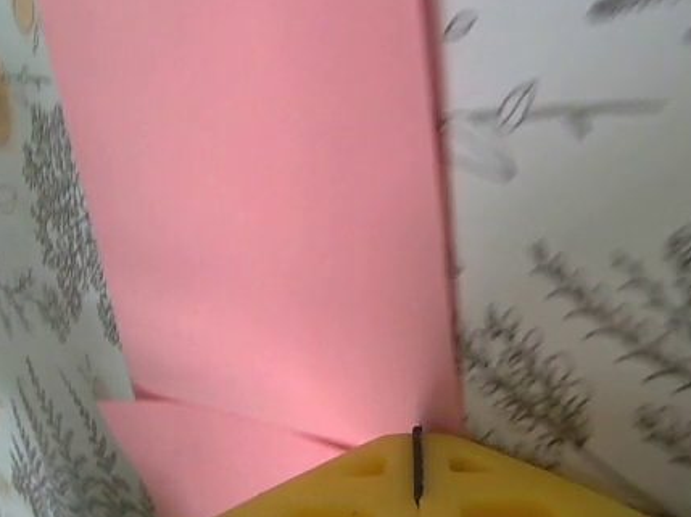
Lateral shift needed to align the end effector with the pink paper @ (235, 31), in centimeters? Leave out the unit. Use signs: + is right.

-2.9

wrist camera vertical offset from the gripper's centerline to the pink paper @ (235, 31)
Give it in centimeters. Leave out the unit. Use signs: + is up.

5.7

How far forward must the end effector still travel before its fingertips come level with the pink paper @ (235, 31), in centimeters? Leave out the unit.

3.6

